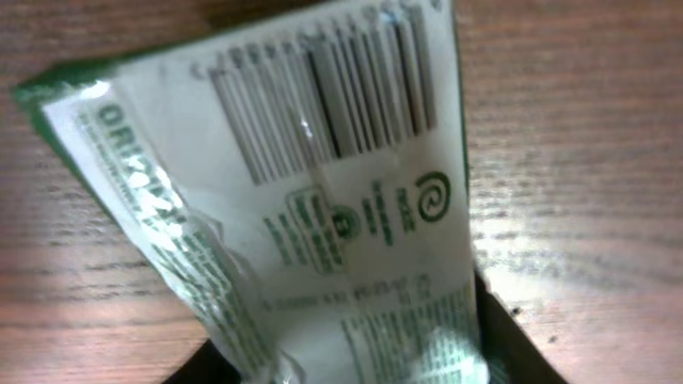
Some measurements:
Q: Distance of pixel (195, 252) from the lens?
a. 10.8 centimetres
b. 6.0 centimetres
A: b
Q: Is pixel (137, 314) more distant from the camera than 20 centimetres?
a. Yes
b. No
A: b
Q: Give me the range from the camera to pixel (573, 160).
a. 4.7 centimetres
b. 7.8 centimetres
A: b
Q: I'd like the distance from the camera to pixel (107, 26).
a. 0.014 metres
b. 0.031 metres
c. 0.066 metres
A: c
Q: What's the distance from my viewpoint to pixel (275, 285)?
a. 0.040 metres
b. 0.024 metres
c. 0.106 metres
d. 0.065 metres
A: d
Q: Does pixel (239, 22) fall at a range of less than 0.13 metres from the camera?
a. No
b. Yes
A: b
